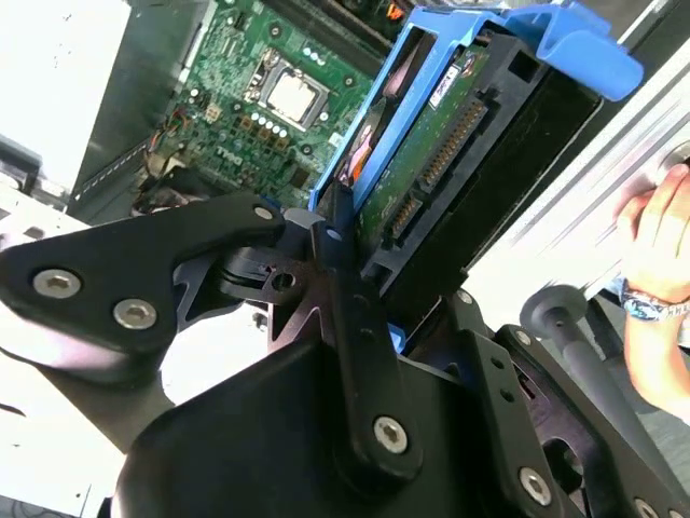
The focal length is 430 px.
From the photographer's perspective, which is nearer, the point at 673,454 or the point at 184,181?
the point at 184,181

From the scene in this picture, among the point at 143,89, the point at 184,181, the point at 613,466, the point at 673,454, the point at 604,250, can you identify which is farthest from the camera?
the point at 673,454

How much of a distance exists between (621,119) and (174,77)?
0.424 m

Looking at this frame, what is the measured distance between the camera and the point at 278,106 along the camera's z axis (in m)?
0.385

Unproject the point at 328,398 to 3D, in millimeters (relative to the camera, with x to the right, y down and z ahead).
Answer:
(-3, 25, 74)

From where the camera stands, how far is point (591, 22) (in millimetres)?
88

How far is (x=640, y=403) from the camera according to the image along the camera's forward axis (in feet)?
2.273

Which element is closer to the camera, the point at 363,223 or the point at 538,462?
the point at 538,462

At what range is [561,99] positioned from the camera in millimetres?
93

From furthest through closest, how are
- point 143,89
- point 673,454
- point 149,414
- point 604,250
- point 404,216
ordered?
point 673,454 → point 604,250 → point 143,89 → point 404,216 → point 149,414

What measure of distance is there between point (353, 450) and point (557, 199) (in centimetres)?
46.5

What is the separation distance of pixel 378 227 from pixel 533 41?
57 mm

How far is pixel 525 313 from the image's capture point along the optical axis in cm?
53.2

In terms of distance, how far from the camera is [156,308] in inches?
2.82

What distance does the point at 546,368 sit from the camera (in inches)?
4.35

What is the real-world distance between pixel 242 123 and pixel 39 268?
0.352 m

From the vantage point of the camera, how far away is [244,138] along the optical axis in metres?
0.407

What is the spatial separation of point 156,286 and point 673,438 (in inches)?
102.03

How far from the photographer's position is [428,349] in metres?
0.119

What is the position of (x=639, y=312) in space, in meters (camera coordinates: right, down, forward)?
(0.351, 0.066, 0.502)

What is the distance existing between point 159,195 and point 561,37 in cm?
30.9

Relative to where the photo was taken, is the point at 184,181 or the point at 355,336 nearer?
the point at 355,336

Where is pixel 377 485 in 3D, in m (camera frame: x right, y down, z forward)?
(0.005, 0.033, 0.062)
